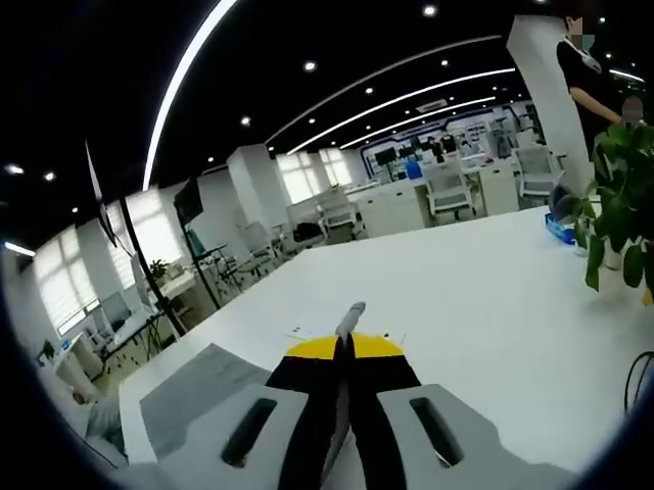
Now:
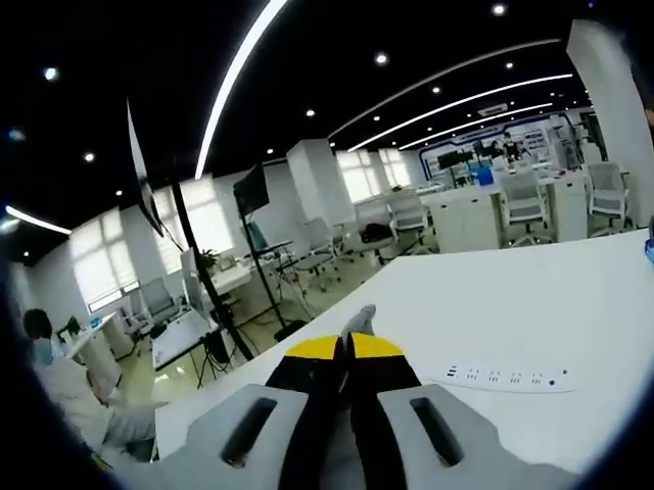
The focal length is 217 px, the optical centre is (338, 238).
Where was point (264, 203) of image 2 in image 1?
[199, 212]
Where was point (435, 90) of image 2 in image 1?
[369, 90]
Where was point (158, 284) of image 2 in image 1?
[117, 299]
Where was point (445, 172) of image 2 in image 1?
[383, 168]
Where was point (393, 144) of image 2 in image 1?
[333, 144]
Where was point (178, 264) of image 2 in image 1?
[132, 277]
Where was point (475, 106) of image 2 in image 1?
[413, 103]
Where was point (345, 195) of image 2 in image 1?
[285, 197]
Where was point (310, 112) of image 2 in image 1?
[245, 120]
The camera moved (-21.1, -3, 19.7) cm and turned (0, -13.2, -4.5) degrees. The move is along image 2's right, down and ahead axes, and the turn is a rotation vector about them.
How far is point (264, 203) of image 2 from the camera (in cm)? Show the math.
In image 1: (199, 212)
Lens distortion: too large to triangulate
Depth ≈ 162.3 cm
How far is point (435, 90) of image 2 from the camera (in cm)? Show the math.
In image 1: (369, 90)
Lens distortion: too large to triangulate
Depth ≈ 333.7 cm
